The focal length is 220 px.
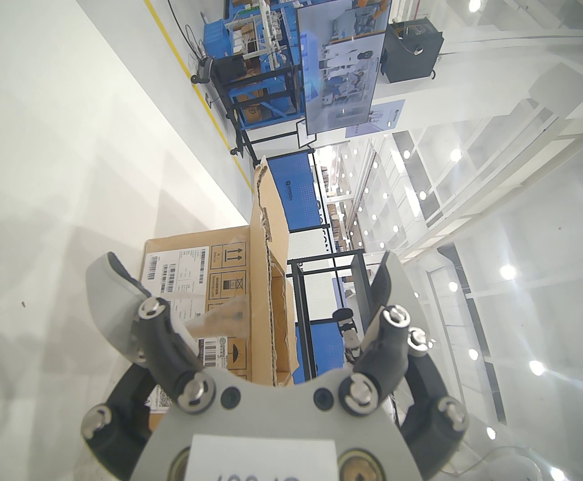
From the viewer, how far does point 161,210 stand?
354 mm

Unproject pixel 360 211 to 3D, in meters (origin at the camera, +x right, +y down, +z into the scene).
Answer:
(2.171, -0.890, 5.786)

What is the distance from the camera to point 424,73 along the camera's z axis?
113.19 inches

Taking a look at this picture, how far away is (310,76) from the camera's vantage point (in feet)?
7.260

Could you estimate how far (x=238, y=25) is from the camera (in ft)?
8.784

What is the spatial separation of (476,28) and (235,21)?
3.566 m

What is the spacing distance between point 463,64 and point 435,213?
2.624 meters

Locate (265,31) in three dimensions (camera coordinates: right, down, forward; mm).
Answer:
(-133, -2216, 2150)

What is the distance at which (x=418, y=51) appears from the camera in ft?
8.598

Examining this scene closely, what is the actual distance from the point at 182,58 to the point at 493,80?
407.4cm

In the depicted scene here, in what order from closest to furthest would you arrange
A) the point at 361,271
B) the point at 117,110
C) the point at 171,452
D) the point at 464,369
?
the point at 171,452, the point at 117,110, the point at 361,271, the point at 464,369

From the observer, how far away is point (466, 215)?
4107 millimetres

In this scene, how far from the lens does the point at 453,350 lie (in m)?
4.509

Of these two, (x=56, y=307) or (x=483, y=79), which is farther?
(x=483, y=79)

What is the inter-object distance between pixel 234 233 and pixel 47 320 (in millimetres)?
199

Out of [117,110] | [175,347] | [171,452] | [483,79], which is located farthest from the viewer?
[483,79]

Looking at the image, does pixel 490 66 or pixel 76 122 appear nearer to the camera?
pixel 76 122

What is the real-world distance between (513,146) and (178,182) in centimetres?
504.2

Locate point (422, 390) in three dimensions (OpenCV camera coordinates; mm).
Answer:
(49, 49, 70)

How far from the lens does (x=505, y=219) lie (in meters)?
3.661

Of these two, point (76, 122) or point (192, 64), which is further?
point (192, 64)

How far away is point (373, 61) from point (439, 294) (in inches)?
191.59

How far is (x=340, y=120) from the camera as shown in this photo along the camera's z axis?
279.5 cm
